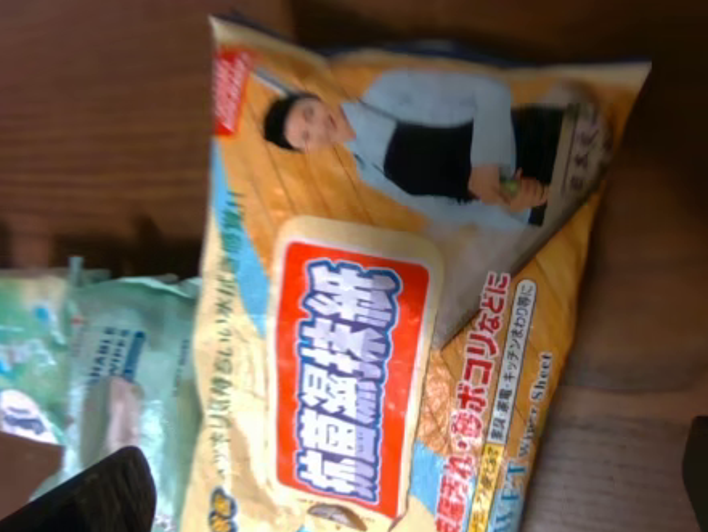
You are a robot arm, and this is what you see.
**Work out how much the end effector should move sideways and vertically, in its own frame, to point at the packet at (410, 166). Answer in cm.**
right: 0.2; up: 4.2

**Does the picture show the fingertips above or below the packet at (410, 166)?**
below

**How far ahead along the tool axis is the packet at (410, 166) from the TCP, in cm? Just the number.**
7.0

